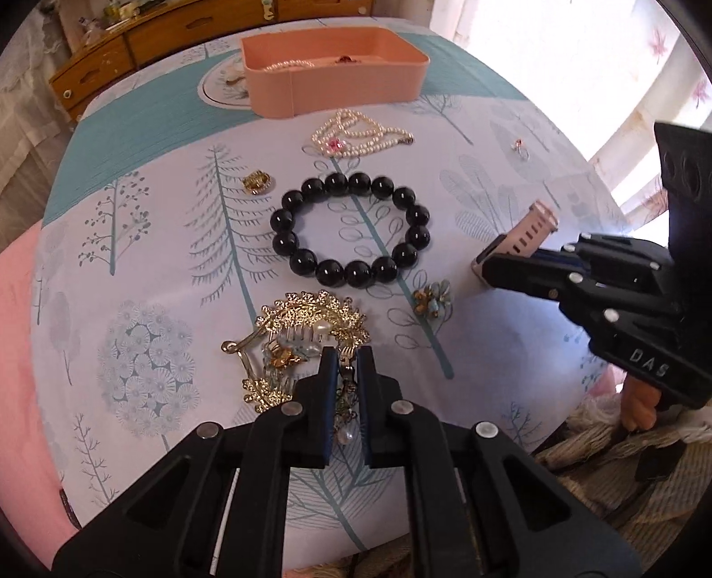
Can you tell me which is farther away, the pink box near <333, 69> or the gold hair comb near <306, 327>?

The pink box is further.

